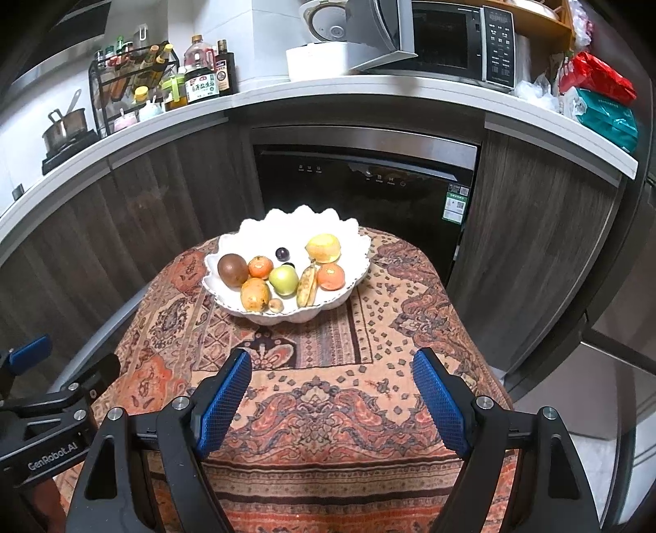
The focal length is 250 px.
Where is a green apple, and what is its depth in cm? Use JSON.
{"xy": [283, 279], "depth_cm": 38.4}
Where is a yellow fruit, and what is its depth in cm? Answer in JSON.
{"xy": [324, 247], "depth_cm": 43.4}
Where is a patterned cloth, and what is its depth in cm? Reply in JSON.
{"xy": [328, 394], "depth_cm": 29.2}
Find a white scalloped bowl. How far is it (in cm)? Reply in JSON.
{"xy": [356, 241], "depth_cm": 43.8}
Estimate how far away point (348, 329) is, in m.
0.367
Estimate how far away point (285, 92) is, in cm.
45.1
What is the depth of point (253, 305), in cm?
36.6
